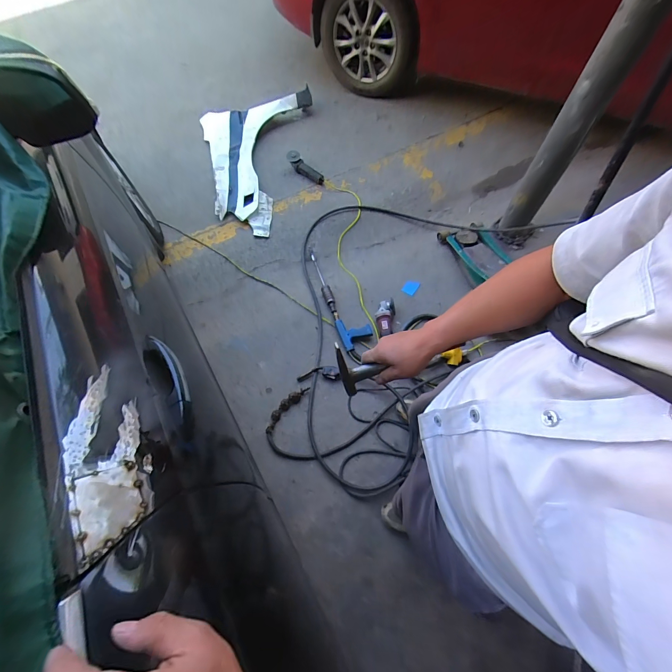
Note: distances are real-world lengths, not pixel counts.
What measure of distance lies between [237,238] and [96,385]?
4.625 feet

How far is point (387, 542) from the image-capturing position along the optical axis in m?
1.14

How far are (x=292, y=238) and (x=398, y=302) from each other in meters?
0.66

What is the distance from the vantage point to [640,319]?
0.684ft

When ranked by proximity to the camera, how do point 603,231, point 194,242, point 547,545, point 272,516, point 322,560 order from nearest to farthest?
1. point 547,545
2. point 603,231
3. point 272,516
4. point 322,560
5. point 194,242

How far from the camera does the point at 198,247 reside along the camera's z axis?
1.70 meters

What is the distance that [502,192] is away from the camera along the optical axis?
1895mm

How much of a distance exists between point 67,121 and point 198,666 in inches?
36.70

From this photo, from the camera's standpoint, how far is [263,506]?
0.98 metres

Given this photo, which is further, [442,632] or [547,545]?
[442,632]

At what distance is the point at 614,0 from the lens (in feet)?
5.72

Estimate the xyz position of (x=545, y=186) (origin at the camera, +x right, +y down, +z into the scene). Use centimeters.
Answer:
(92.5, -66.1, 140.8)

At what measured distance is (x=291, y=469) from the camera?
1238 mm

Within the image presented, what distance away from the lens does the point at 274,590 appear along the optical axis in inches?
34.10

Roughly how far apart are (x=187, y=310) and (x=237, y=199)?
2.177ft

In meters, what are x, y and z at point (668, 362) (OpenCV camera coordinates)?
(0.197, 0.016, 0.189)

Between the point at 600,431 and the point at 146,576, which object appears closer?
the point at 600,431

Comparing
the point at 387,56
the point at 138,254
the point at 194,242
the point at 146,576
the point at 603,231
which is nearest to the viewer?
the point at 603,231

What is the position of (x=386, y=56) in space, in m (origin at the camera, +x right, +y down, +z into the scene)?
(0.341, -1.895, 2.155)

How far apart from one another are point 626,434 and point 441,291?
1437mm

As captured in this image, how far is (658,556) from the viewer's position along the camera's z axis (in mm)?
163

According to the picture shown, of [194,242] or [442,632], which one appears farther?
[194,242]

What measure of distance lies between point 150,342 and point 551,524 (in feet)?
2.20
